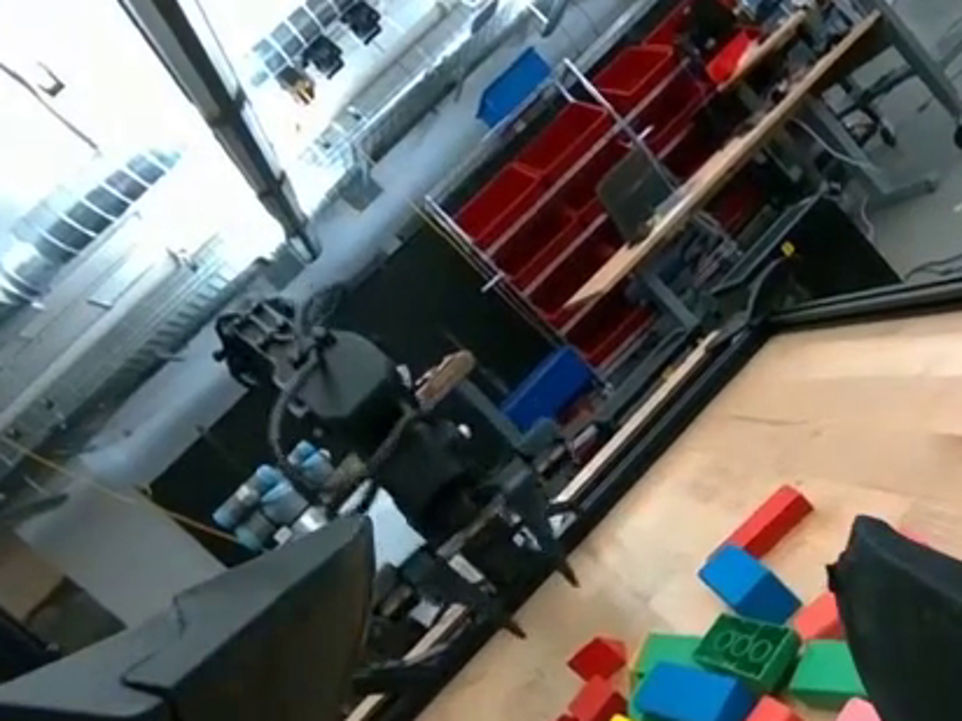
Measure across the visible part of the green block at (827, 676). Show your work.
Real size ~ 2.9 cm
Opposite edges: (827, 640), (827, 705)
Size in the image = 705 - 640 = 65 px
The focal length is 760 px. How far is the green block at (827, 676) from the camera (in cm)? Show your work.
Distance = focal length * real size / size in the image = 760 * 2.9 / 65 = 33.9 cm
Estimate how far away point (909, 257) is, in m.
3.051
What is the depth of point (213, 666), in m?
0.063
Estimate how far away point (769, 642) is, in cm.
38.5
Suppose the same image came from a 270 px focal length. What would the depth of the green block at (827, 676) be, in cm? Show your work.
Distance = focal length * real size / size in the image = 270 * 2.9 / 65 = 12.0 cm
